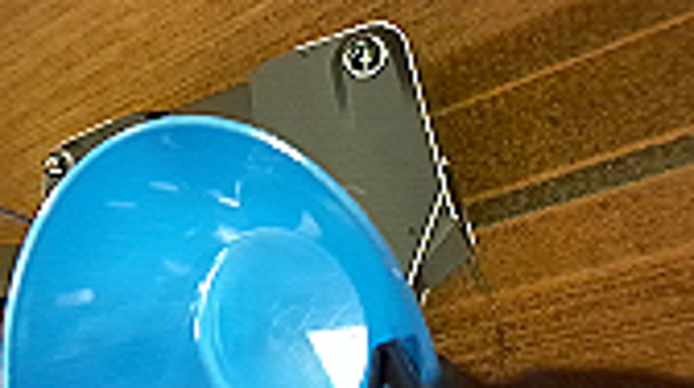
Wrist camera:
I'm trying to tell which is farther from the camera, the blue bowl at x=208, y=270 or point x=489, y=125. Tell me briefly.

Comparing point x=489, y=125 and the blue bowl at x=208, y=270, the more distant object is point x=489, y=125.

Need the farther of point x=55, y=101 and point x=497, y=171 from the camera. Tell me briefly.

As for point x=55, y=101 and point x=497, y=171, the farther away is point x=55, y=101.

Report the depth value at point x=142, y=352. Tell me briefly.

From the lens, point x=142, y=352 is about 17.0 cm away.

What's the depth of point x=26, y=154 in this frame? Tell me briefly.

Point x=26, y=154 lies at roughly 104.9 cm from the camera.

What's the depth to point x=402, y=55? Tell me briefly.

In camera coordinates, point x=402, y=55 has a depth of 44.7 cm.

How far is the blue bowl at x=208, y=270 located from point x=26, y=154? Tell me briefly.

Straight-line distance, the blue bowl at x=208, y=270 to point x=26, y=154: 120.5 cm.

